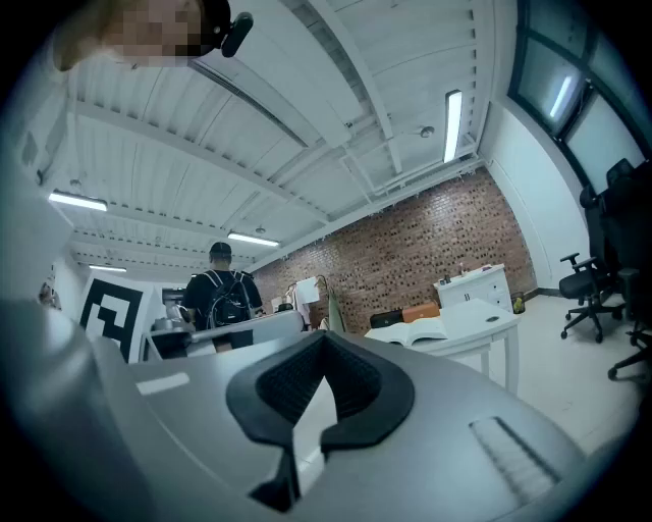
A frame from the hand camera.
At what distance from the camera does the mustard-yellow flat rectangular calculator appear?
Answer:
no mustard-yellow flat rectangular calculator visible
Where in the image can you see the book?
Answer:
(426, 328)
